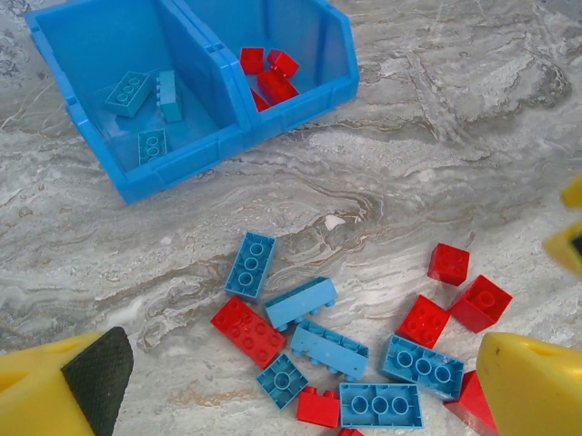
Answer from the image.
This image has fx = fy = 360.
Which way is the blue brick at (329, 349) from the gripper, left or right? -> The blue brick at (329, 349)? right.
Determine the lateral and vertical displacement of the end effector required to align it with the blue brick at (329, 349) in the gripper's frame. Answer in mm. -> The in-plane displacement from the gripper axis to the blue brick at (329, 349) amounts to 25 mm to the right and 149 mm down.
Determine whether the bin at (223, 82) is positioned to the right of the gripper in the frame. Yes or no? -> No.
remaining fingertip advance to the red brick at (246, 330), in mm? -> About 169 mm along the axis.
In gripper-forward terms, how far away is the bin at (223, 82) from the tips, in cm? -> 31.6 cm more.
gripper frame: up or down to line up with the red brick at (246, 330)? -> For pointing at the red brick at (246, 330), the required vertical shift in gripper coordinates is down.
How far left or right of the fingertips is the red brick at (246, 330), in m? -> For the red brick at (246, 330): 0.046 m to the left.
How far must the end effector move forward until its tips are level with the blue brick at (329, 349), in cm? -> Around 14.7 cm forward.
